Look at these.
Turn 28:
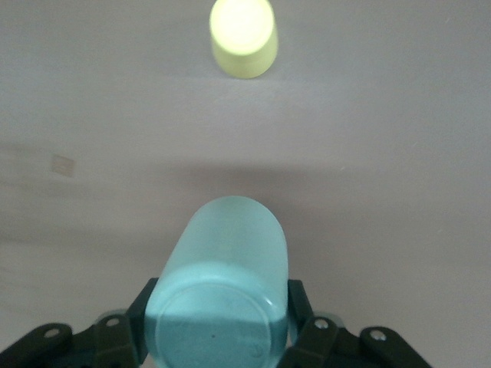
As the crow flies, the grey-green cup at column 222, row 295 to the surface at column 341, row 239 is 12.1 inches.
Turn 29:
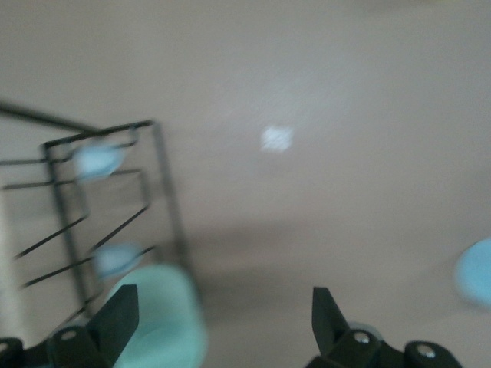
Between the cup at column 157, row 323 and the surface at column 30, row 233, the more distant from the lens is the surface at column 30, row 233.
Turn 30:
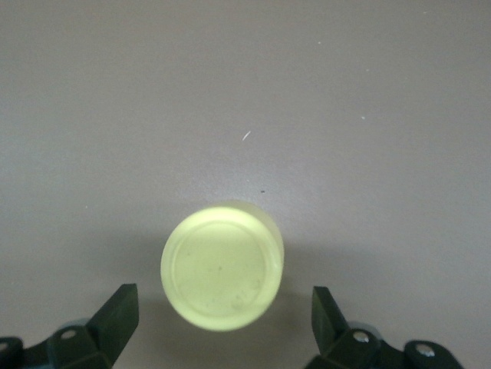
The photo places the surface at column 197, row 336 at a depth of 8.2 inches.
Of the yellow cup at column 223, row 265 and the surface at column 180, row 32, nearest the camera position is the yellow cup at column 223, row 265.
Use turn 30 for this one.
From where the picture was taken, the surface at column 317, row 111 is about 9.1 inches away.
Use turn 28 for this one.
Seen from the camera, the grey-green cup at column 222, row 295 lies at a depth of 4.4 inches.
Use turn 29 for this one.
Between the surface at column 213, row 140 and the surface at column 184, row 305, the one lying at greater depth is the surface at column 213, row 140.
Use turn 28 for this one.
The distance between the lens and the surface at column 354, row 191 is 14.7 inches.
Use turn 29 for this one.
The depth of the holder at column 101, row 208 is 13.6 inches.
